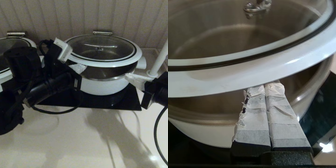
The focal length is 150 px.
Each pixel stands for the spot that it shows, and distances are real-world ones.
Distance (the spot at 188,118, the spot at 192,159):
0.119 metres
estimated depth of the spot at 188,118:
0.155 metres
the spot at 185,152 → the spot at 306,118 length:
0.220 metres
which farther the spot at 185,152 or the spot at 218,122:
the spot at 185,152
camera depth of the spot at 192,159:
0.235 metres
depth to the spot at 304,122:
0.277 metres
